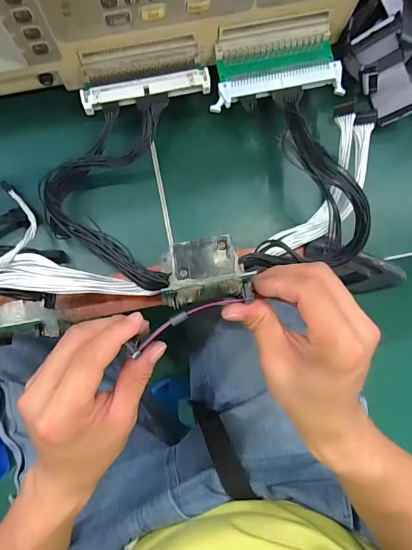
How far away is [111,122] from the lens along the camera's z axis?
308 millimetres

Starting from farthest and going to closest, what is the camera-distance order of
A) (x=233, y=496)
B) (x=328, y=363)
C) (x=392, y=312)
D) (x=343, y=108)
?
1. (x=392, y=312)
2. (x=233, y=496)
3. (x=343, y=108)
4. (x=328, y=363)

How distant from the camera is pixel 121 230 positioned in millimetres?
346

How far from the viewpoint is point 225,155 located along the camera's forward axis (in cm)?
35.5

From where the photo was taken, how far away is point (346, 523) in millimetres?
387

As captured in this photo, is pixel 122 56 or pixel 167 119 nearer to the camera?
pixel 122 56

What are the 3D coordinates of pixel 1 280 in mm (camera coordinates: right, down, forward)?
(-148, 4, 290)

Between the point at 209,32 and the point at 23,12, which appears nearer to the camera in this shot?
the point at 23,12

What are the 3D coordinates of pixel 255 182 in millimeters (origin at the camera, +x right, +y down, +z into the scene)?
(43, -81, 351)

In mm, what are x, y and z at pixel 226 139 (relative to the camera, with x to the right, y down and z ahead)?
(19, -121, 355)

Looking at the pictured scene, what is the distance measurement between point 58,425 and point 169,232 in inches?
6.76

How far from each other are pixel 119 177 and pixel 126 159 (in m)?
0.032

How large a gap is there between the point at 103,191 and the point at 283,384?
0.711 feet

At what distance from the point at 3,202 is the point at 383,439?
14.37 inches

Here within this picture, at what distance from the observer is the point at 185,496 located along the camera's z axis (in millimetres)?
404

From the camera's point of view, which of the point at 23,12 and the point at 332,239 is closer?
the point at 23,12

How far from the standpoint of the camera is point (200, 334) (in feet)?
1.845

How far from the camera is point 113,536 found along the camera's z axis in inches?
15.30

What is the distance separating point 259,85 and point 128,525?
417 millimetres

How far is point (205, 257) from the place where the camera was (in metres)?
0.259

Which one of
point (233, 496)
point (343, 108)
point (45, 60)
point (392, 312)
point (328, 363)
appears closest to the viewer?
point (328, 363)

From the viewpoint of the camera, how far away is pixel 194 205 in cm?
34.8

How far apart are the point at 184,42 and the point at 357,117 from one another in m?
0.147
